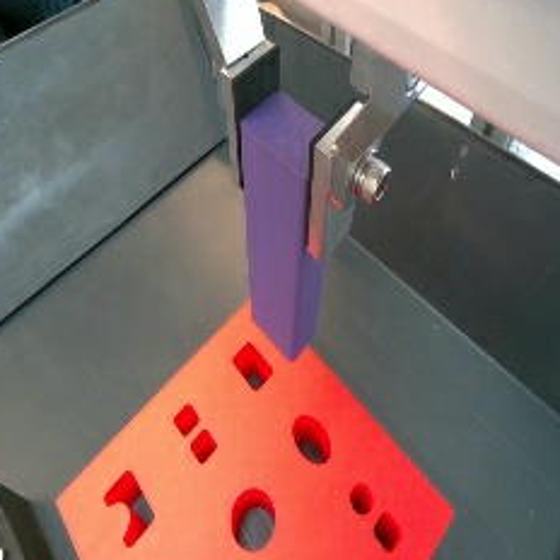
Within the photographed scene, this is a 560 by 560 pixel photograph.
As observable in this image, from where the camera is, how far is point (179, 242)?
493mm

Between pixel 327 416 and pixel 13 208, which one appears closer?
pixel 327 416

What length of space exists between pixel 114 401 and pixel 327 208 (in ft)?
1.145

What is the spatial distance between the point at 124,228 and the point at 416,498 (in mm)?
422

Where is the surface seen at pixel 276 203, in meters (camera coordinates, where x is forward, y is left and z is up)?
(0.140, 0.001, 0.021)

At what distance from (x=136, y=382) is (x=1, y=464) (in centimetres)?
13.9

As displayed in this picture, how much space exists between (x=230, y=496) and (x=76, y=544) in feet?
0.403

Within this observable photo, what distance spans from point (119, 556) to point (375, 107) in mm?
303

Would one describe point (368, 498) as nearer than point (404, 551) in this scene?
No

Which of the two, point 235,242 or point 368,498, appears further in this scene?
point 235,242

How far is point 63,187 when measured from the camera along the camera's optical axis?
471 mm

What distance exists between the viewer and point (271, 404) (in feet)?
1.113

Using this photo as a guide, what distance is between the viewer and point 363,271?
1.530 ft

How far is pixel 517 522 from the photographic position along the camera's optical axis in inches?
13.34

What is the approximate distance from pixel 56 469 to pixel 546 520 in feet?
1.498

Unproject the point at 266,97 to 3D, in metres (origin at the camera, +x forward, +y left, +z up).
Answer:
(0.140, 0.005, 0.051)

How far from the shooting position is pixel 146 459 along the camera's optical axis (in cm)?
31.7

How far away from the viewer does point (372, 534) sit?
0.952 feet

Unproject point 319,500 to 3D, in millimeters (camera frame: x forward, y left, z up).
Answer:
(302, -32, -132)

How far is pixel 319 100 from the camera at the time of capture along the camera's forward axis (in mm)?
471

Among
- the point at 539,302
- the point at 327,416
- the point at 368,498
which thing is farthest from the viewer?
the point at 539,302

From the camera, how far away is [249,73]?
129mm

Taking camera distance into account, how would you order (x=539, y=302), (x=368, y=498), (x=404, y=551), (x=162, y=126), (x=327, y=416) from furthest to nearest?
(x=162, y=126) > (x=539, y=302) > (x=327, y=416) > (x=368, y=498) > (x=404, y=551)
